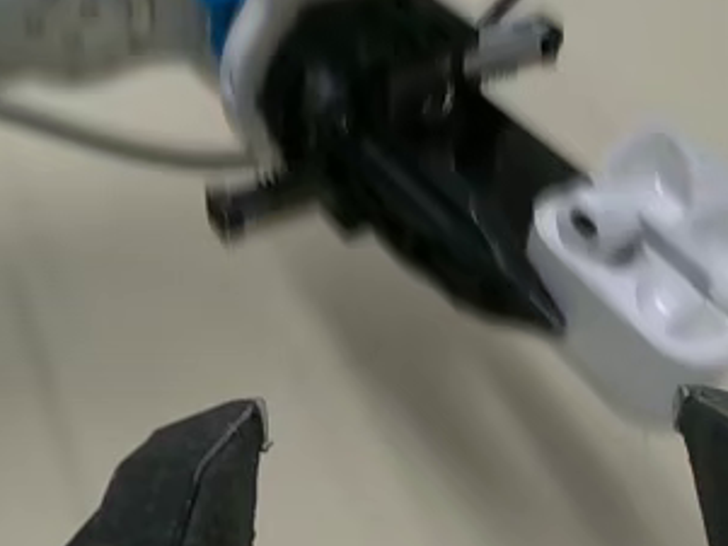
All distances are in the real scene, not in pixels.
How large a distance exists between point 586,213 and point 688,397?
11.6 centimetres

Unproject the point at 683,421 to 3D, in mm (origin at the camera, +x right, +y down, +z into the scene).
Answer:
(35, 16, 100)

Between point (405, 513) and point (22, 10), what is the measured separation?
0.199m

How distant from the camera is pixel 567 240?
208 mm

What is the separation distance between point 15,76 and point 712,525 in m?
0.279

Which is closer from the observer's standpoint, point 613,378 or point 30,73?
point 613,378

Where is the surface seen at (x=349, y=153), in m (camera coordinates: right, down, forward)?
(-0.004, -0.030, 0.246)

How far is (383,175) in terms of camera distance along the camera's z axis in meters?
0.237

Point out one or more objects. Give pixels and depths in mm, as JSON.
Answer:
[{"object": "case", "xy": [673, 266], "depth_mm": 204}]

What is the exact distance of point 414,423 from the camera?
0.337 meters

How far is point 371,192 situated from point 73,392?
15.3 cm

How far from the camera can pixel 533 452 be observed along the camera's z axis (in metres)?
0.334

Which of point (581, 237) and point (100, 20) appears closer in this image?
point (581, 237)

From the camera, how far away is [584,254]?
8.11 inches

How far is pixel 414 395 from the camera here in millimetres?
345

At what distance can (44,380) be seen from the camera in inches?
13.27

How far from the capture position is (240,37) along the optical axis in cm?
26.0
